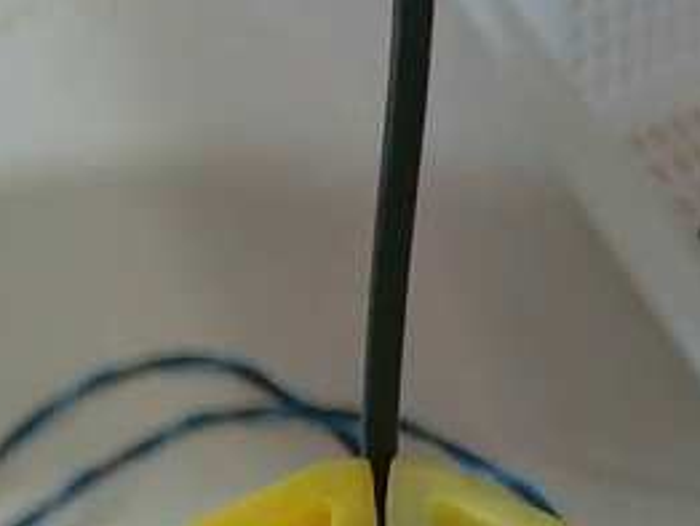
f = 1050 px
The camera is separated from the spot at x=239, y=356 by 37.0 cm.
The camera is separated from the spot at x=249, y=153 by 41.3 cm.
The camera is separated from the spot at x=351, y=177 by 40.4 cm.
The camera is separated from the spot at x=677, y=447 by 34.5 cm.
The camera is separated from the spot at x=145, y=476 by 35.3 cm.
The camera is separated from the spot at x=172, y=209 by 40.2 cm.
